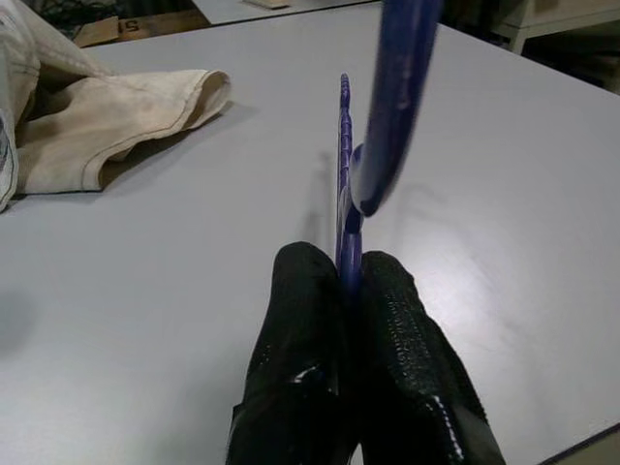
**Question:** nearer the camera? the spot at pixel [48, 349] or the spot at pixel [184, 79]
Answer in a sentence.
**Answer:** The nearer one is the spot at pixel [48, 349].

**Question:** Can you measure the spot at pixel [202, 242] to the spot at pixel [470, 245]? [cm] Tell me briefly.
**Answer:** Just about 16.7 cm.

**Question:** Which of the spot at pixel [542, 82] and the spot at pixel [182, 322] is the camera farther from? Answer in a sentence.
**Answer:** The spot at pixel [542, 82] is farther.

